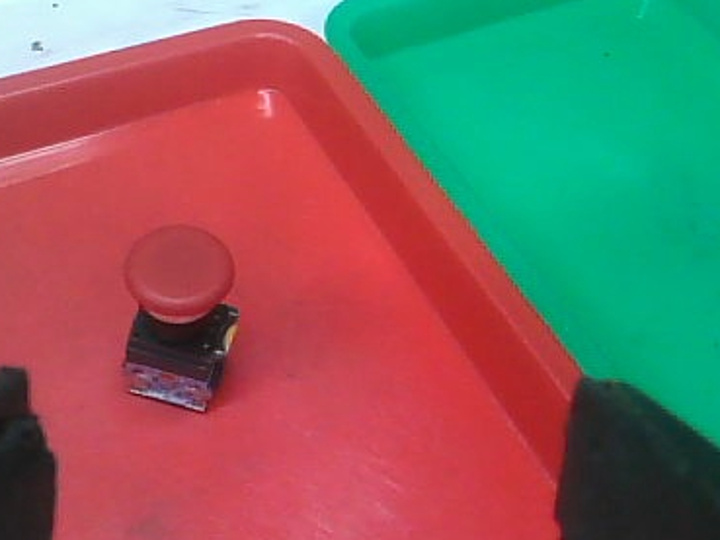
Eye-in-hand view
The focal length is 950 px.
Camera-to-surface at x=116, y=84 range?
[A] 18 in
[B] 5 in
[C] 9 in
A
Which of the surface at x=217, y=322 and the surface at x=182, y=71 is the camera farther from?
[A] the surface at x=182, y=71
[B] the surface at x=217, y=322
A
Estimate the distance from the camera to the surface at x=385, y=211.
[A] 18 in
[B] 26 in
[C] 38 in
A
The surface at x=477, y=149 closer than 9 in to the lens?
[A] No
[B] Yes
A
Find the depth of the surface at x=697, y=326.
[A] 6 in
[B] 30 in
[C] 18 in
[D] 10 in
C
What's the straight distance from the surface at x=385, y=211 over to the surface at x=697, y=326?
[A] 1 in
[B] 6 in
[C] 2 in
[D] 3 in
B
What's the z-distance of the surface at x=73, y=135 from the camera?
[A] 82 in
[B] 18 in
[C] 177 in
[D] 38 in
B
